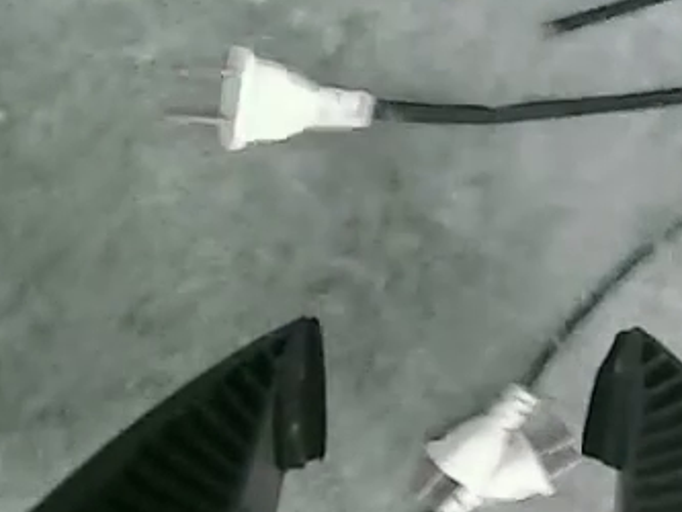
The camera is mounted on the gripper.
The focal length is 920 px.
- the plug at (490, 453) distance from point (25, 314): 0.158m
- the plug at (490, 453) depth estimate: 0.314m
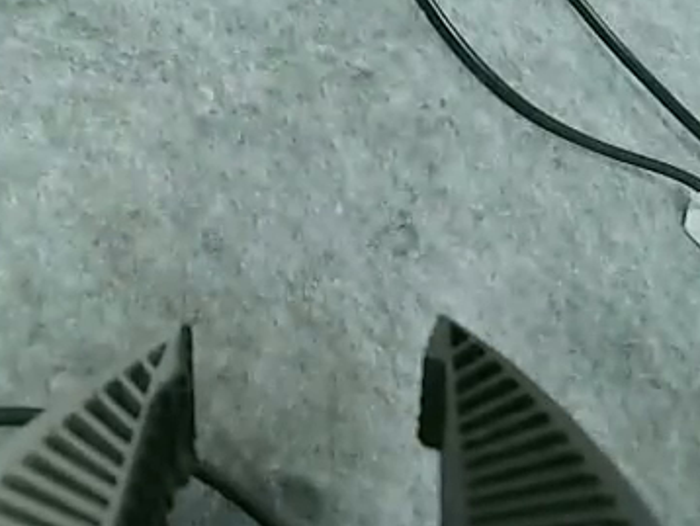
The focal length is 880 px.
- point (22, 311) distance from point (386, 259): 0.101m
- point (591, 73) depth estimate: 0.337m
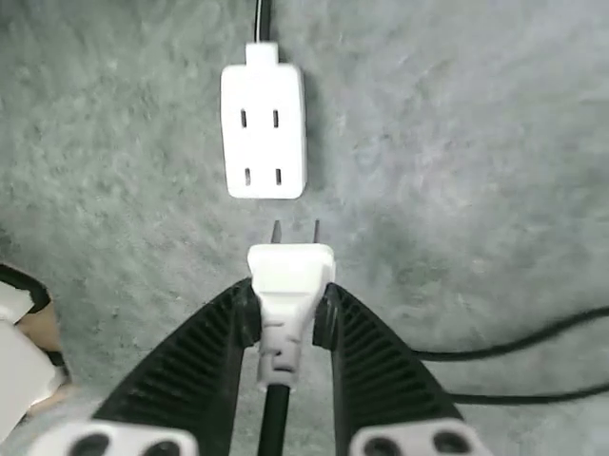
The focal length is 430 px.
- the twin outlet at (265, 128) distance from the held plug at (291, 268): 0.062m
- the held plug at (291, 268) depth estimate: 0.120m
